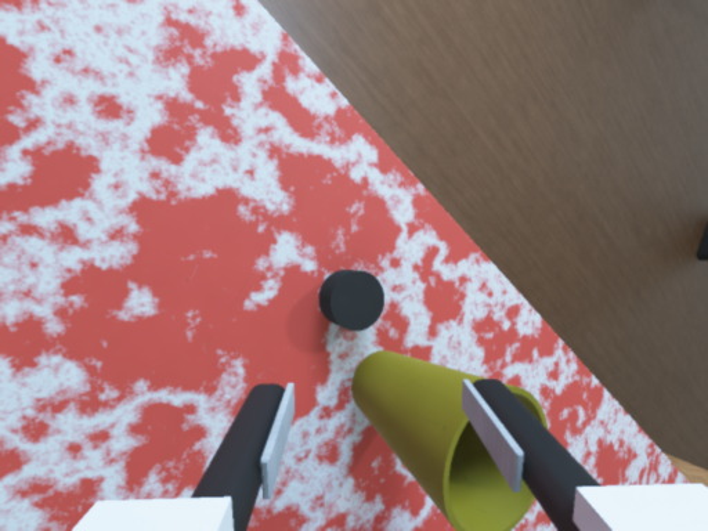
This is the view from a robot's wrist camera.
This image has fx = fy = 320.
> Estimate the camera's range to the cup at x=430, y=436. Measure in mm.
In this image, the depth of the cup at x=430, y=436 is roughly 146 millimetres.
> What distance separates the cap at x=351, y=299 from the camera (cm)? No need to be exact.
The estimated depth of the cap at x=351, y=299 from the camera is 21 centimetres.
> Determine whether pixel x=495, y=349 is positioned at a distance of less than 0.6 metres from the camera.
Yes.
